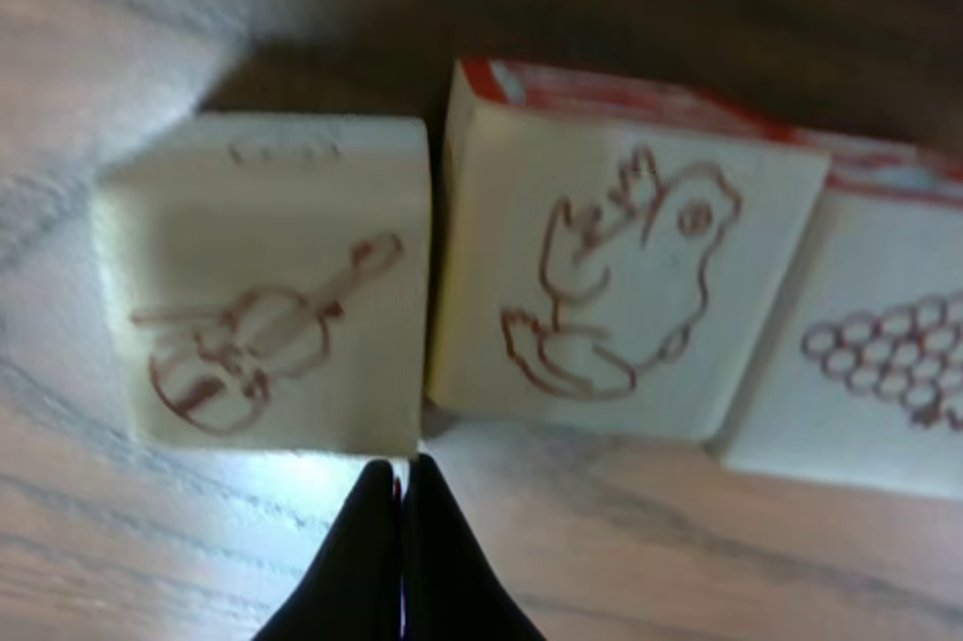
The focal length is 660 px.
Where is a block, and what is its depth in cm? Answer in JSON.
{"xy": [261, 222], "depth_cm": 5.8}
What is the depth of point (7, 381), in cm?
10.3
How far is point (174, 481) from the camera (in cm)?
11.1
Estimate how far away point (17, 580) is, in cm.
12.3
